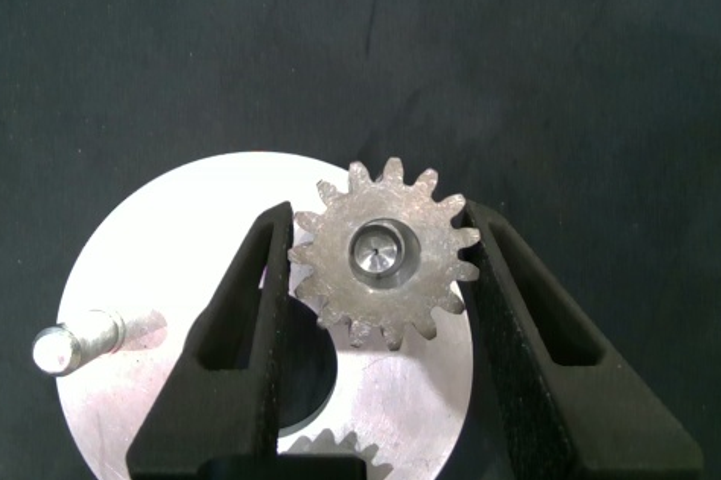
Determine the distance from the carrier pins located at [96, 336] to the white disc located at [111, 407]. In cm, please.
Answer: 3.5 centimetres.
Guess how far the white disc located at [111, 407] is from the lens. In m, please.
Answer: 0.166 metres.
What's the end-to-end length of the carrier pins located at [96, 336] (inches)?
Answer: 1.1 inches.
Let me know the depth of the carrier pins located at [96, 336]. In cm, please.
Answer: 14.6 centimetres.
